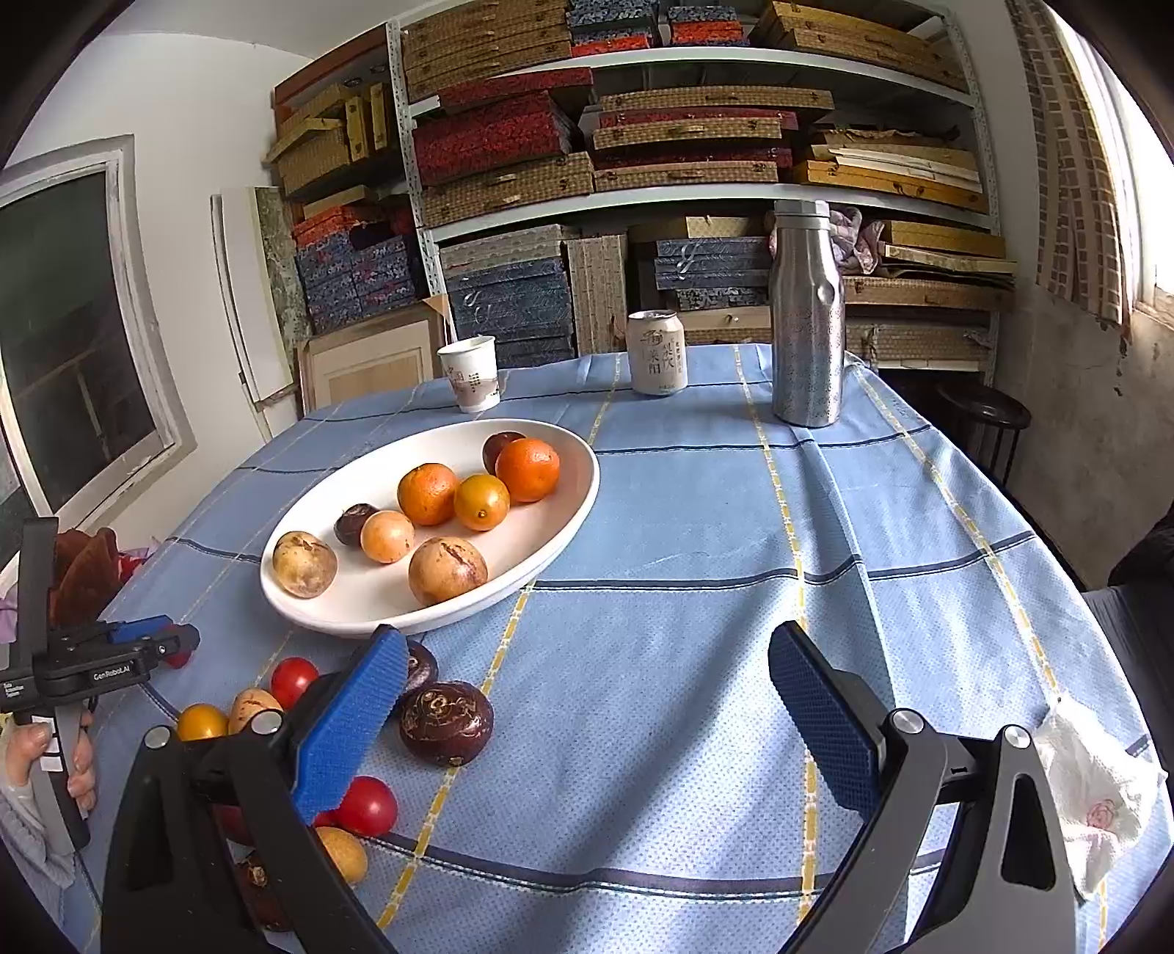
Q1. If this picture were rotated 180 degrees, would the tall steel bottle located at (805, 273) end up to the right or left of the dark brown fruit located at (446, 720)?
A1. Left

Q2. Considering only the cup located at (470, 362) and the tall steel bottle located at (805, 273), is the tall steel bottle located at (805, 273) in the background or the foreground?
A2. The foreground

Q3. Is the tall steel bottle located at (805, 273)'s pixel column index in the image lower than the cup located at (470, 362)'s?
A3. No

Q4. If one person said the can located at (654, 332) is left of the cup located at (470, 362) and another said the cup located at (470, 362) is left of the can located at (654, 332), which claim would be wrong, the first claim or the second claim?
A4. The first claim

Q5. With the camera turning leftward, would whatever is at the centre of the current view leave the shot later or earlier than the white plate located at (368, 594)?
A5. Earlier

